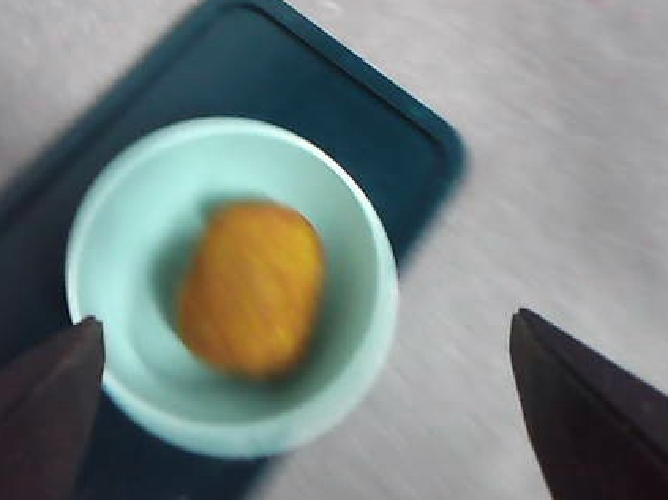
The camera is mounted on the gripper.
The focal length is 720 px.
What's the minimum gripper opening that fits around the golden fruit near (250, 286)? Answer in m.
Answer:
0.056 m
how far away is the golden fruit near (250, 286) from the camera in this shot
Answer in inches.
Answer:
11.3 in
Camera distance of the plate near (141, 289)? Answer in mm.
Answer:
317 mm
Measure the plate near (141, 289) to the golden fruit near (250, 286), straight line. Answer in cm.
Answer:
5.8 cm
